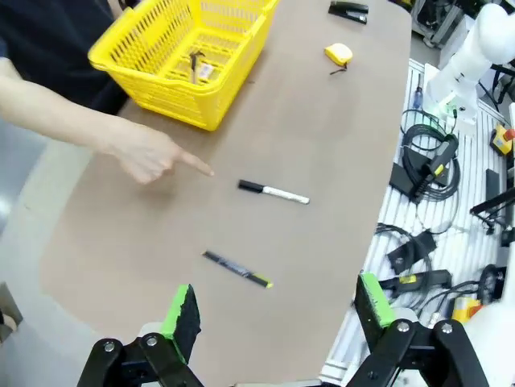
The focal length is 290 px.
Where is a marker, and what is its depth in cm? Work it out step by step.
Pixel: (235, 268)
Endpoints: (204, 252), (271, 286)
Span in the image = √((271 − 204)² + (286 − 252)²) = 75 px
Actual span ≈ 13.2 cm
Depth = focal length × actual span / span in the image = 290 × 13.2 / 75 = 51.0 cm
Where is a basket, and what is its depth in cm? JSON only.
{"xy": [143, 50], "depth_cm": 52.1}
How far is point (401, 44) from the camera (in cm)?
69.6
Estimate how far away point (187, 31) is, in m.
0.635
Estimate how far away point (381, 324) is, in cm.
9.4
